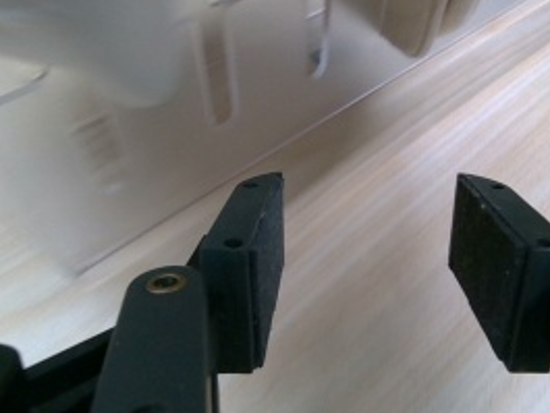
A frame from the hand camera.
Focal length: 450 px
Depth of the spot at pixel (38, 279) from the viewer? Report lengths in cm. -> 16.3 cm
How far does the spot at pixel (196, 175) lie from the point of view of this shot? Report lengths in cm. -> 16.5 cm
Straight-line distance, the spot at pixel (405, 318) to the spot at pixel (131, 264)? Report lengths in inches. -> 3.7 in
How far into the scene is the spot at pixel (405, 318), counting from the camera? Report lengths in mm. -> 141 mm
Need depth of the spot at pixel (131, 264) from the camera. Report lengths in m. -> 0.162 m
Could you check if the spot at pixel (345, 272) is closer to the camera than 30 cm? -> yep
